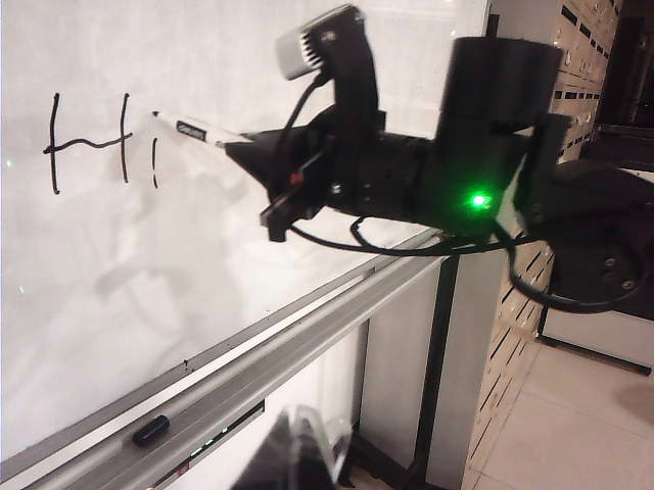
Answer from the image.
end effector approach offset of the marker at pixel (189, 127) (centimetres): 30.6
the marker at pixel (189, 127) sideways correction (centimetres): left by 11.1
